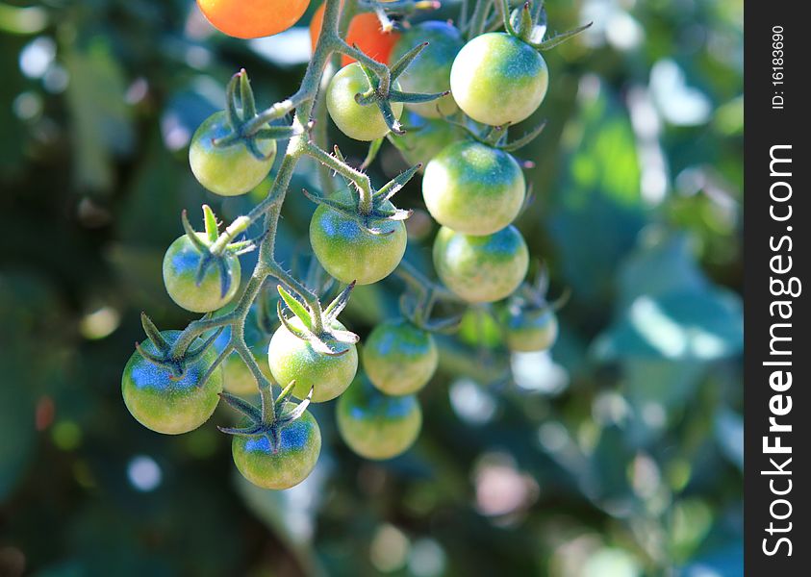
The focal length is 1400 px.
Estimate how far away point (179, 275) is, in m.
0.308
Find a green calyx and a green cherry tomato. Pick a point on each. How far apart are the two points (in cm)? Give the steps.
Green calyx: pixel (371, 203), depth ≈ 32.1 cm
Green cherry tomato: pixel (473, 188), depth ≈ 34.4 cm
Offset in the image plane ≈ 2.5 cm
Depth offset = 34.4 - 32.1 = 2.3 cm
Total distance = √(offset in the image plane² + depth offset²) = √(2.5² + 2.3²) = 3.4 cm
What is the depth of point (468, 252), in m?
0.374
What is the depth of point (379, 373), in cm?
38.1
